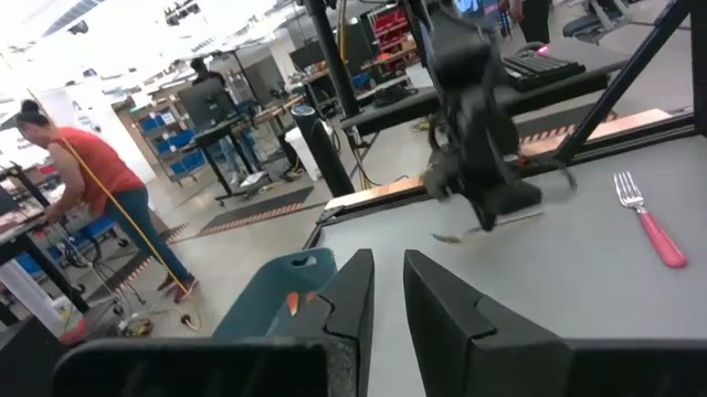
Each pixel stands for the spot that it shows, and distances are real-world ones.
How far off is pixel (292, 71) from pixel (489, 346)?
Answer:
About 5.93 m
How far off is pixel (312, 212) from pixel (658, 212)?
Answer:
About 2.99 m
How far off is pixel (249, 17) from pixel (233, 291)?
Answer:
About 4.19 m
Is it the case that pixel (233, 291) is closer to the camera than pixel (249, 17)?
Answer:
Yes
